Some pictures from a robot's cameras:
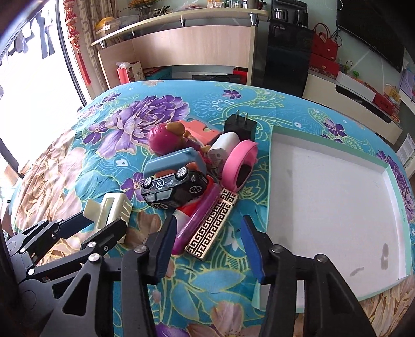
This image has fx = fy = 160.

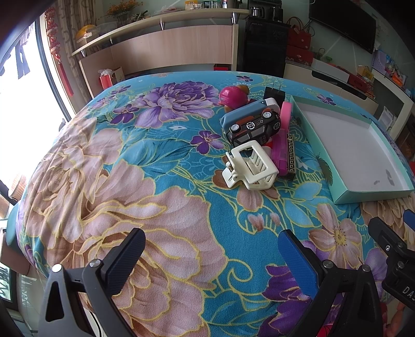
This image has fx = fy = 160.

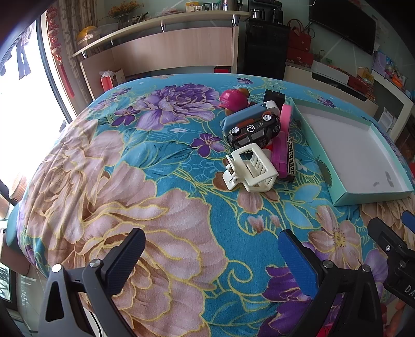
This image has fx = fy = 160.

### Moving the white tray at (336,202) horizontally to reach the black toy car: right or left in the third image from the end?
left

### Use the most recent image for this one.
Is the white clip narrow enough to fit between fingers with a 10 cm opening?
yep

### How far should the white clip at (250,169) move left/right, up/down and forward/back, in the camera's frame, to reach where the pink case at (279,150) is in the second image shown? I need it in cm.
right by 4.1 cm, up by 2.4 cm, forward by 1.4 cm

